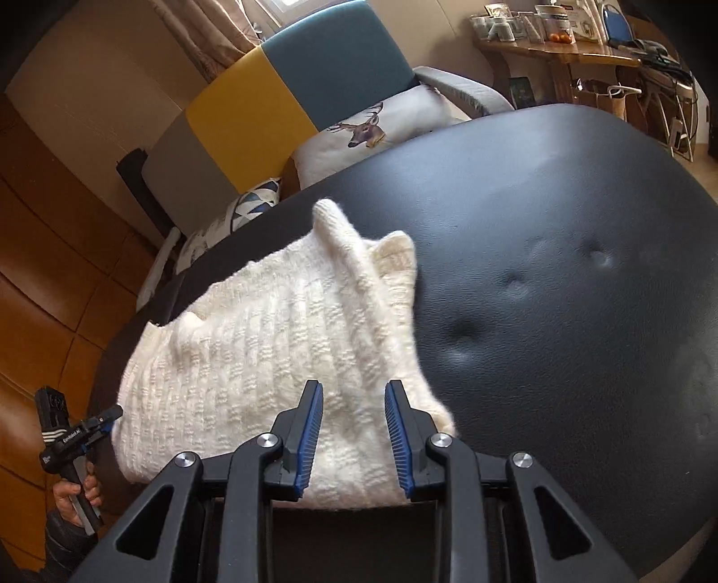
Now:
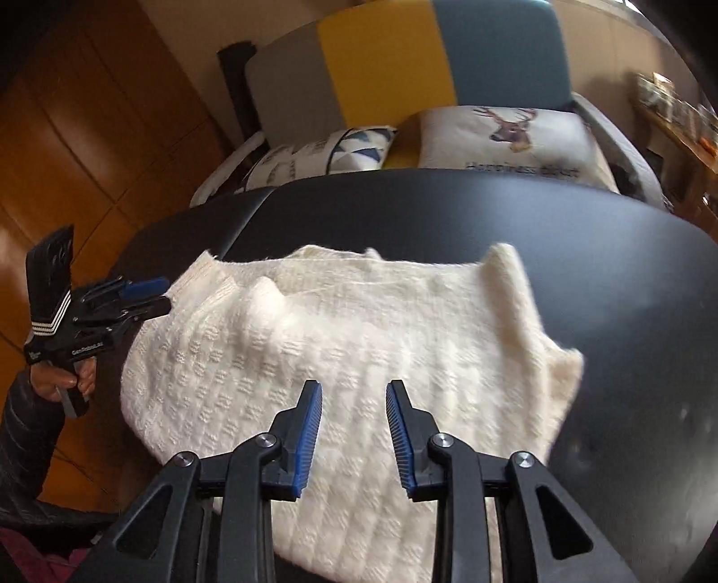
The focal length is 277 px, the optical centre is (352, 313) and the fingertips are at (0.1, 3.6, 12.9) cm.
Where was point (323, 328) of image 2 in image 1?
[224, 318]
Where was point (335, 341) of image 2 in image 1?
[231, 320]
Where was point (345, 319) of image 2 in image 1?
[238, 307]
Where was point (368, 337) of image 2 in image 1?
[250, 306]
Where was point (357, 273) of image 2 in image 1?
[242, 278]
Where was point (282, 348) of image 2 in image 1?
[199, 339]
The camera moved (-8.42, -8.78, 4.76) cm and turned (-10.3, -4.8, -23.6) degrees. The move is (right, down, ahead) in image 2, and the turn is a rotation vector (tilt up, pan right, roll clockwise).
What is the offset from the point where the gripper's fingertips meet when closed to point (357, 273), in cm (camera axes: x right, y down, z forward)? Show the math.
Same point in image 1: (242, 278)
Lens distortion: too large to triangulate
Depth by eye ≈ 26.0 cm
Right of the camera = (x - centre x) * depth / focal length = (357 - 352) * 26.0 / 277 = 0.5 cm
Down from the camera = (y - centre y) * depth / focal length = (273 - 313) * 26.0 / 277 = -3.8 cm
From the fingertips = (right, down, depth) - fingertips = (0.5, -3.8, 26.0) - (0.1, 3.6, 12.9) = (0.4, -7.4, 13.1) cm
Between the fingers? no
